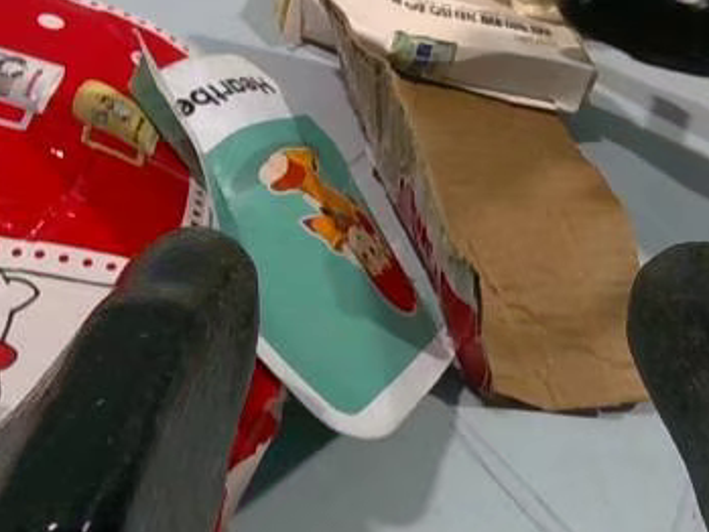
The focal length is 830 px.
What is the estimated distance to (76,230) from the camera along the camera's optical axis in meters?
0.140

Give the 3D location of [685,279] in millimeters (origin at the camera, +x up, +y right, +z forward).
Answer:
(-2, 38, 92)

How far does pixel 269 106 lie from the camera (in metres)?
0.170

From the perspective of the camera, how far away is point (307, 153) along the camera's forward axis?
174mm

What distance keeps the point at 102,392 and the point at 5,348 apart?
66 mm

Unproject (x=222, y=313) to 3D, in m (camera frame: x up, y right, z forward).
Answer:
(-0.005, -0.013, 0.086)

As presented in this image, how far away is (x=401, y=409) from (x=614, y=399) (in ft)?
0.199

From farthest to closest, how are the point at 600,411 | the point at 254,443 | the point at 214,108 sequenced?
the point at 600,411
the point at 214,108
the point at 254,443

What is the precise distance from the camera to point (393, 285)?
16.3 cm

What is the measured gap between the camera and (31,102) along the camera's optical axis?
154 millimetres

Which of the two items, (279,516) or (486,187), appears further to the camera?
(486,187)

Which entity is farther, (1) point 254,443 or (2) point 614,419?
(2) point 614,419

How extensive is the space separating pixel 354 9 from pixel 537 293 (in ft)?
0.335

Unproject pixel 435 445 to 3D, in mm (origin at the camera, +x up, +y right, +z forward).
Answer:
(-35, 16, 163)

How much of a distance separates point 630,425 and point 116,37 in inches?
5.60

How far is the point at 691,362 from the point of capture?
8.7 centimetres

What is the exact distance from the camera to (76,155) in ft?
0.495

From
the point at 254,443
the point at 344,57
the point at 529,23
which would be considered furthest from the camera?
the point at 529,23

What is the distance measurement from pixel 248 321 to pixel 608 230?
0.120 m

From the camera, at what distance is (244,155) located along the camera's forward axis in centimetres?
15.5

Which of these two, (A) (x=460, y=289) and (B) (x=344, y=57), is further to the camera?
(B) (x=344, y=57)

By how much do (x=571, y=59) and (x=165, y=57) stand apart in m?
0.123

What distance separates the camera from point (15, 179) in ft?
0.469
